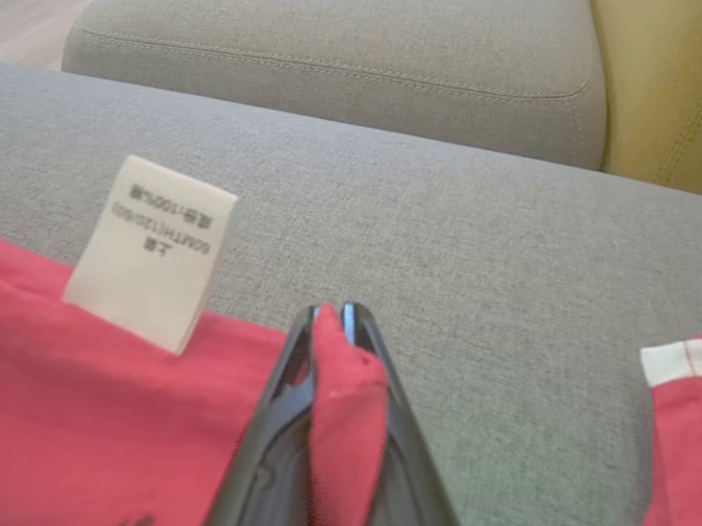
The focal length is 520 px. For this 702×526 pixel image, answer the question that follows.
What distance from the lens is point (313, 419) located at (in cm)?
7.3

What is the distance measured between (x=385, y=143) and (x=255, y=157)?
81 millimetres

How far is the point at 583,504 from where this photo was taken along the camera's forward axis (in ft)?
0.482

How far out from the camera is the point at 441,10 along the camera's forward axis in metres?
0.505

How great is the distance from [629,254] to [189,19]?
1.481 feet

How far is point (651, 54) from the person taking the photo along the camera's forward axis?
0.435 metres

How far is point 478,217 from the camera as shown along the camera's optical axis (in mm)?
246

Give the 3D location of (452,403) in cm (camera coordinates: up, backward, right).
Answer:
(-4.6, -16.7, 3.3)

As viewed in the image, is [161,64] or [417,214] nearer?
[417,214]

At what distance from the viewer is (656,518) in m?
0.131

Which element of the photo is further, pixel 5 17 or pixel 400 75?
pixel 5 17

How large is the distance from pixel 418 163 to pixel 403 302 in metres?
0.117

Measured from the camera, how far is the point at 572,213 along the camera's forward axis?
0.848ft

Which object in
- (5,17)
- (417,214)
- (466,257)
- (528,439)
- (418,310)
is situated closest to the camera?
(528,439)

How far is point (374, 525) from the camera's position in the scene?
60 millimetres

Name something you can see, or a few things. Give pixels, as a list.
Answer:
- white label [151, 250]

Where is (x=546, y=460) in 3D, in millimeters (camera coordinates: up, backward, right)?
(-60, -156, 59)

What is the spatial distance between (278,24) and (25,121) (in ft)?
0.884
